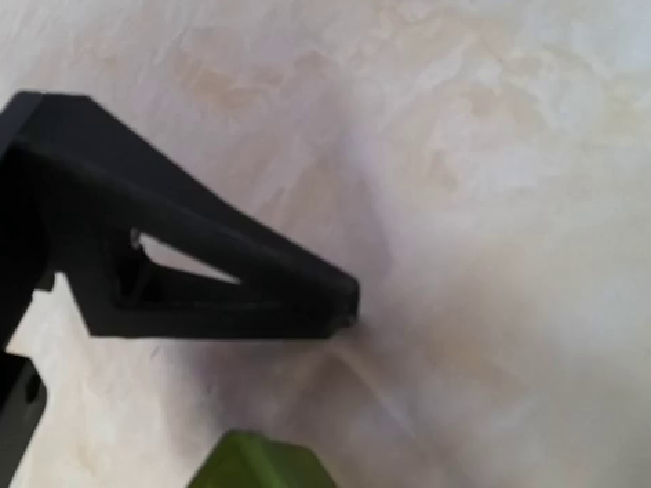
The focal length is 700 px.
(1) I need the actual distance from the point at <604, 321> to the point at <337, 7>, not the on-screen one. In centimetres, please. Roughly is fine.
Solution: approximately 13 cm
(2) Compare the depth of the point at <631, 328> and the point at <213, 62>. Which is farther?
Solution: the point at <213, 62>
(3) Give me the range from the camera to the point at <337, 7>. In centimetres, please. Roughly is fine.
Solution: approximately 20 cm
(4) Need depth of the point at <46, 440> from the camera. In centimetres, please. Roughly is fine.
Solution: approximately 24 cm
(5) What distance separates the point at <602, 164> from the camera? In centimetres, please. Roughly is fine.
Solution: approximately 13 cm
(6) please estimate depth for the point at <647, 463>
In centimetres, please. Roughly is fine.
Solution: approximately 11 cm
